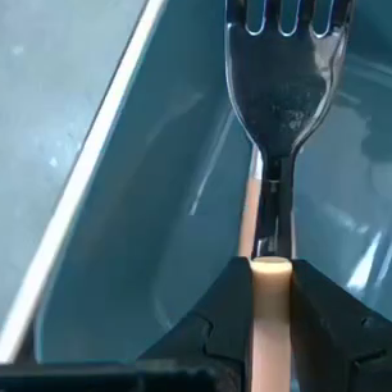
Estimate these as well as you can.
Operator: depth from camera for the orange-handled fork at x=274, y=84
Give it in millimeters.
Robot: About 106 millimeters.
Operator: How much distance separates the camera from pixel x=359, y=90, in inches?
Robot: About 11.4 inches.
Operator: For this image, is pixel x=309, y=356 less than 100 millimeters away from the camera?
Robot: Yes.
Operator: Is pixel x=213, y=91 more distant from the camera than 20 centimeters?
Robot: Yes.
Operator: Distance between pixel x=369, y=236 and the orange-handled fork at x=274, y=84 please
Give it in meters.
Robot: About 0.206 meters.
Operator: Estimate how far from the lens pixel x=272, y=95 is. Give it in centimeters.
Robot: About 10.6 centimeters.
